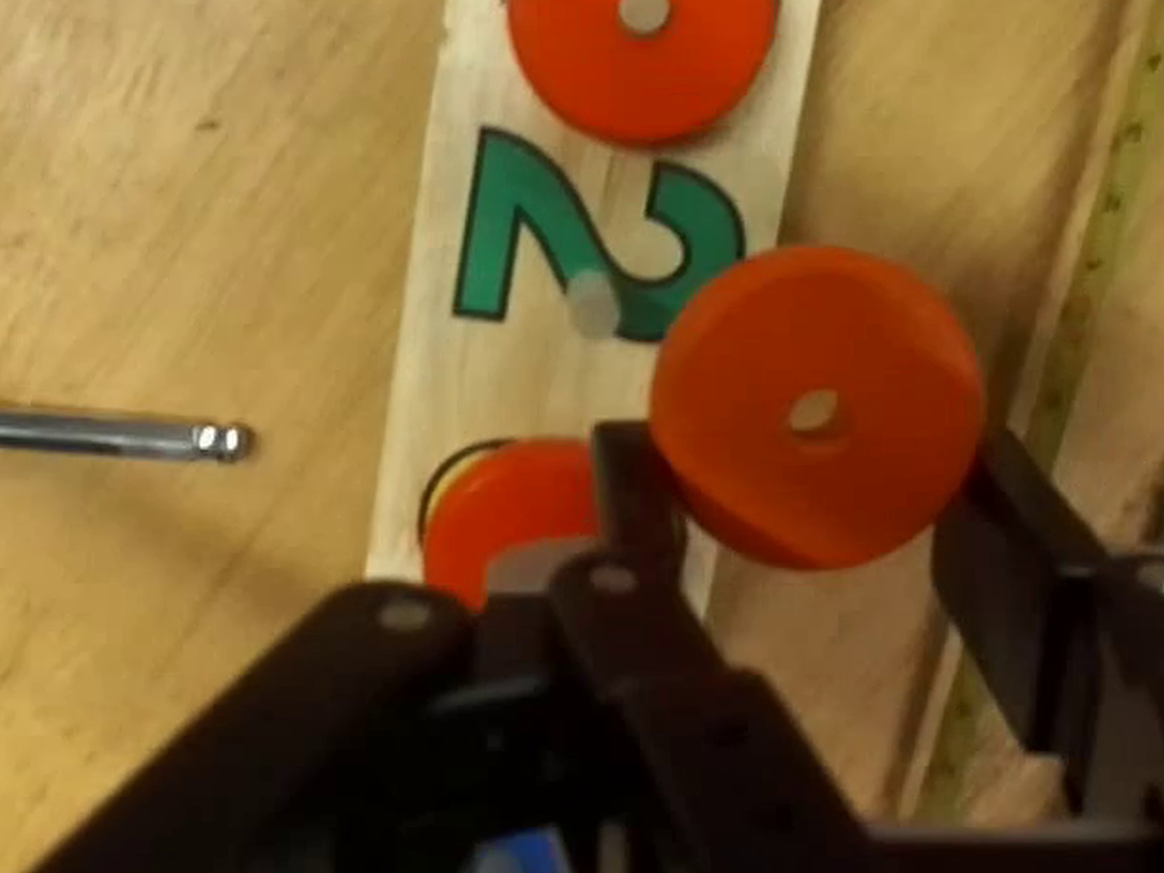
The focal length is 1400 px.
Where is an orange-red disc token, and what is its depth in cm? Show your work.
Location: (816, 507)
Edges: (745, 260), (894, 549)
Apparent size = sqrt((894 - 745)**2 + (549 - 260)**2) = 325 px
Actual size ~ 3.7 cm
Distance = focal length * actual size / apparent size = 1400 * 3.7 / 325 = 15.9 cm
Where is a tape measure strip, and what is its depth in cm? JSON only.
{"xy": [1130, 136], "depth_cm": 20.0}
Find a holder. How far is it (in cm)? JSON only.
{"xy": [473, 372], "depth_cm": 21.0}
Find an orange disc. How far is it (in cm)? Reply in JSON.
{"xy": [641, 69], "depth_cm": 19.0}
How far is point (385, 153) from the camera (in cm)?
21.3
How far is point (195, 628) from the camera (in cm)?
22.8
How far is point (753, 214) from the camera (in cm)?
20.6
